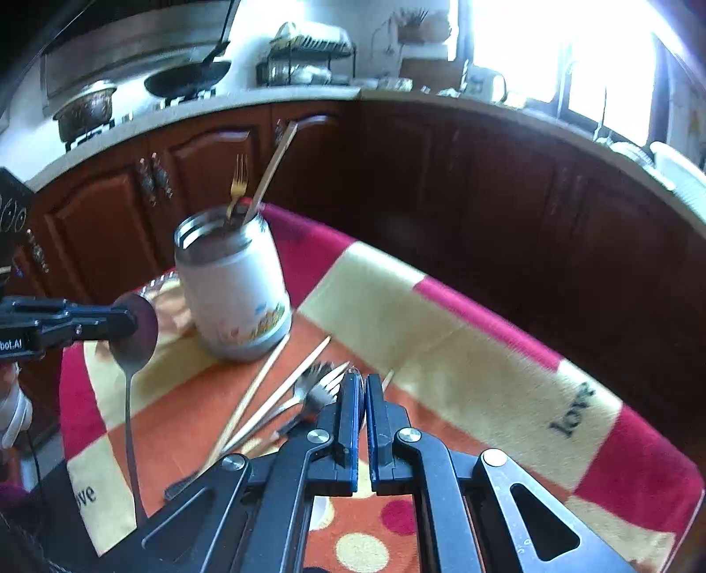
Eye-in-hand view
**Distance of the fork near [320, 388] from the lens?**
0.22 m.

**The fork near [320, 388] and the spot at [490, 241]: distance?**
0.82 m.

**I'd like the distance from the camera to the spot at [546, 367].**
0.19 m.

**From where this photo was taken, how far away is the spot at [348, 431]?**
0.08 m.

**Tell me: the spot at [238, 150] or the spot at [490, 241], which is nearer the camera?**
The spot at [238, 150].

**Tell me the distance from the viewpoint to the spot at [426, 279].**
0.27 m.

